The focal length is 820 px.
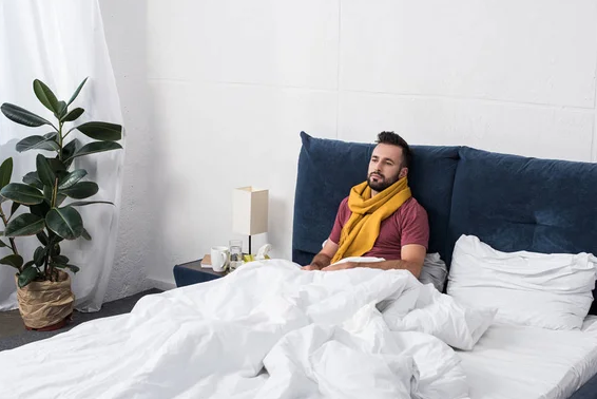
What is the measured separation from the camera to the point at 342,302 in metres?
2.88

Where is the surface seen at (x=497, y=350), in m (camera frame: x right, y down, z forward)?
(0.71, 0.54, 2.90)

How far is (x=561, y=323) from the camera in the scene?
10.3 ft

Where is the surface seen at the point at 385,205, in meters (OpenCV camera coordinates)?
(0.39, 0.03, 3.66)

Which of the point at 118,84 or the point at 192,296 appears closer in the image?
the point at 192,296

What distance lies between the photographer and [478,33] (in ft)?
12.1

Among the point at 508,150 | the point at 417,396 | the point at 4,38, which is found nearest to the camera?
the point at 417,396

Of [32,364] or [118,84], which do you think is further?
[118,84]

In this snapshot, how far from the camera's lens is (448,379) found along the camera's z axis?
96.2 inches

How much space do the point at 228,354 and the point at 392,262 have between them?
4.06 feet

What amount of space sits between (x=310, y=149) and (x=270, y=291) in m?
1.08

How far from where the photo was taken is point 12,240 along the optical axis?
434 centimetres

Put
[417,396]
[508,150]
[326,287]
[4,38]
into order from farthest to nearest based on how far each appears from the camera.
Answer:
[4,38] → [508,150] → [326,287] → [417,396]

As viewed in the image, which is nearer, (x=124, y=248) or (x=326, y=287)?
(x=326, y=287)

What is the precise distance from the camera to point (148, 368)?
91.2 inches

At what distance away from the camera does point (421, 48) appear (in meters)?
3.89

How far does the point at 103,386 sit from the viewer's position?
237 cm

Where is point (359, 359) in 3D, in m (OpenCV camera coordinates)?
(0.17, 0.46, 2.35)

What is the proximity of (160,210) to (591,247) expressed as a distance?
2.80 metres

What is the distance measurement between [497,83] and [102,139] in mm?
2146

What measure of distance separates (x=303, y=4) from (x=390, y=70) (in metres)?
0.65

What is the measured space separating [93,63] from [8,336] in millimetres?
1560

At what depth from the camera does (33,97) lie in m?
4.62
